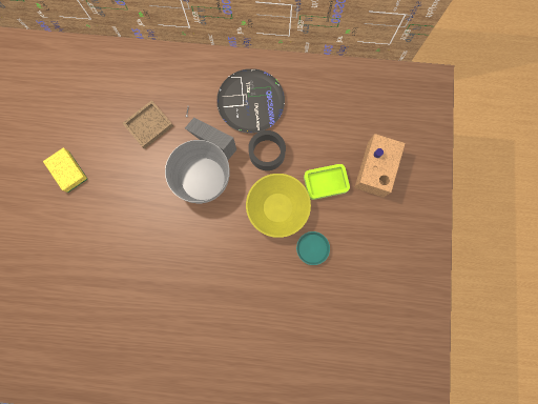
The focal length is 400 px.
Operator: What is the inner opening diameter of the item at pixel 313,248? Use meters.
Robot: 0.09 metres
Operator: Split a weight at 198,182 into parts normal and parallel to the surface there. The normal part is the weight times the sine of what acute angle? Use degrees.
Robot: 90 degrees
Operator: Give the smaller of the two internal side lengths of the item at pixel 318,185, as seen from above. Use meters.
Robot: 0.06 metres
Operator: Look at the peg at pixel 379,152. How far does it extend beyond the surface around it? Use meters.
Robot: 0.02 metres
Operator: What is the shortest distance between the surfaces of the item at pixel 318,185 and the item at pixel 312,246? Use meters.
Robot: 0.09 metres
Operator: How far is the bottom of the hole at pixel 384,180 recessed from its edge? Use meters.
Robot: 0.05 metres
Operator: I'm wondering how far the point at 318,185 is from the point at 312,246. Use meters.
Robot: 0.17 metres
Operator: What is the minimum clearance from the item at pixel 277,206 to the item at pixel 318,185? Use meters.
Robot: 0.02 metres
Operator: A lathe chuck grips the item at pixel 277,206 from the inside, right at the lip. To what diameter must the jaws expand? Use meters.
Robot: 0.16 metres
